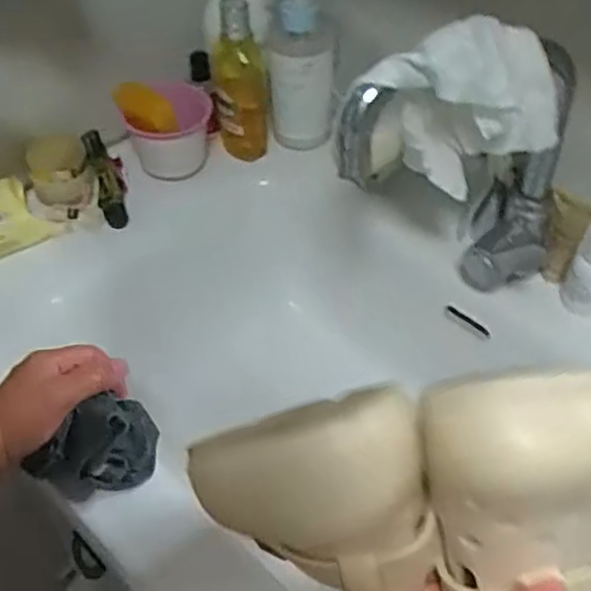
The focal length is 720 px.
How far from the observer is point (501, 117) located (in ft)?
1.547

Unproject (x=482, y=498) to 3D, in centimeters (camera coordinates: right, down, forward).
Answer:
(7.7, 8.3, 29.4)

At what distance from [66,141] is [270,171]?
201 millimetres

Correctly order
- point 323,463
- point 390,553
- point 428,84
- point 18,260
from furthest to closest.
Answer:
1. point 18,260
2. point 428,84
3. point 390,553
4. point 323,463

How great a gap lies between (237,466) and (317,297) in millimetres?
473

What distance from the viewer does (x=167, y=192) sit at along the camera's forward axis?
0.728 meters

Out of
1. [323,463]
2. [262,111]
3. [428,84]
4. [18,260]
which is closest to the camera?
[323,463]

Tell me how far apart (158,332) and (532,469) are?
489mm

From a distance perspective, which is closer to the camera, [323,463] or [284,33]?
[323,463]

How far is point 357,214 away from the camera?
734 millimetres

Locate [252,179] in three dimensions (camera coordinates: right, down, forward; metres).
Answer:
(-0.044, -0.119, 0.744)

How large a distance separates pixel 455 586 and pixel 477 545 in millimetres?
32

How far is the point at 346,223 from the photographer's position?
0.738 meters

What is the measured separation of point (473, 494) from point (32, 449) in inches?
11.97

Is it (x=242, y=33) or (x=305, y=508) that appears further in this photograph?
(x=242, y=33)

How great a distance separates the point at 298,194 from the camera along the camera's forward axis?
747mm

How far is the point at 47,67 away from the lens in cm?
65.4

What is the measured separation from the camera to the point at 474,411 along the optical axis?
0.915ft

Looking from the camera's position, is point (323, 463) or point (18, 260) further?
point (18, 260)

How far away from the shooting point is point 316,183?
0.745m

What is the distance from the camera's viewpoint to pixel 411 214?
0.702m

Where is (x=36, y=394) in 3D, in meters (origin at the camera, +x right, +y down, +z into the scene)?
(-0.171, 0.066, 0.478)

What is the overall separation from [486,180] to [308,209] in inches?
7.32
